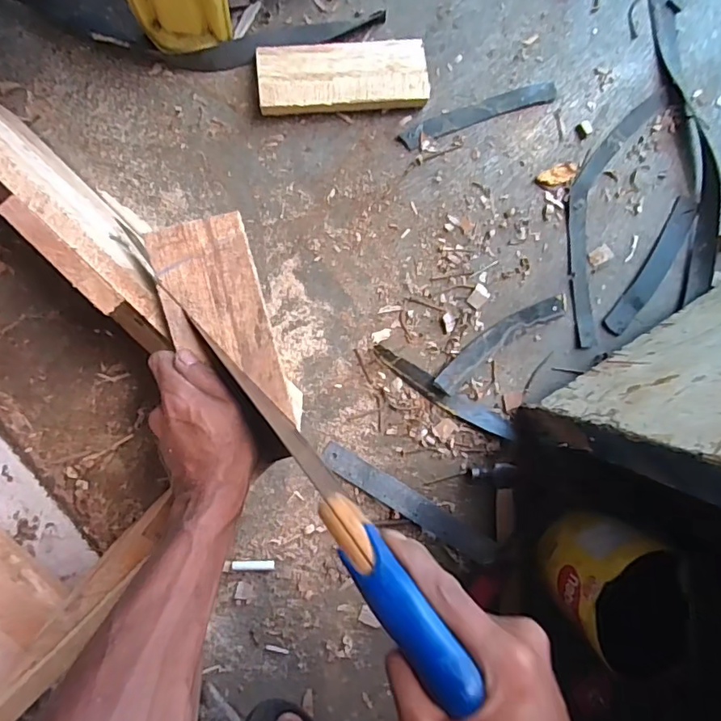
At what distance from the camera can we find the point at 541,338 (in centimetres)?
71.7

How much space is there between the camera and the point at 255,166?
2.188 feet

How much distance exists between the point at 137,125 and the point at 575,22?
22.66 inches

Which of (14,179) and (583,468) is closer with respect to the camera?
(14,179)

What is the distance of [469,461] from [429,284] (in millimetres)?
248

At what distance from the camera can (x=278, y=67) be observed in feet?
2.05

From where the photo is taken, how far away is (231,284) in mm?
425

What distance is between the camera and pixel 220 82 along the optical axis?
25.64 inches

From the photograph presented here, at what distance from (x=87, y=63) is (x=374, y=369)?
0.51 m

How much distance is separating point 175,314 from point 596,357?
56.0cm

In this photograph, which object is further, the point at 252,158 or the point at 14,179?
the point at 252,158

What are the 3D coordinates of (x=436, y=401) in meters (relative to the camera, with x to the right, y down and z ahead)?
(0.103, 0.055, 0.708)

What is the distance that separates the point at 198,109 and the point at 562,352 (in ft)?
1.87

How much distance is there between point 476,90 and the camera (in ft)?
2.23

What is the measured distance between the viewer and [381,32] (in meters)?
0.66

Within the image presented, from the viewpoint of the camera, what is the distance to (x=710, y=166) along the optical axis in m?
0.69

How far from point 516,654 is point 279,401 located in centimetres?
25.1

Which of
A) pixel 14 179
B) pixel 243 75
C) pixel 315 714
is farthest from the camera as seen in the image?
pixel 315 714

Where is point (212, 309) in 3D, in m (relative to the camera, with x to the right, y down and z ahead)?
(-0.119, -0.041, 0.424)

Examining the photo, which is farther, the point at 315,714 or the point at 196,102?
the point at 315,714

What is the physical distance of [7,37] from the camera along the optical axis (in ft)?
2.06

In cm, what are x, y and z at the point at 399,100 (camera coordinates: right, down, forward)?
(4.8, -32.1, 65.1)

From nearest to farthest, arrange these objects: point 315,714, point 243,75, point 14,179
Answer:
point 14,179 < point 243,75 < point 315,714
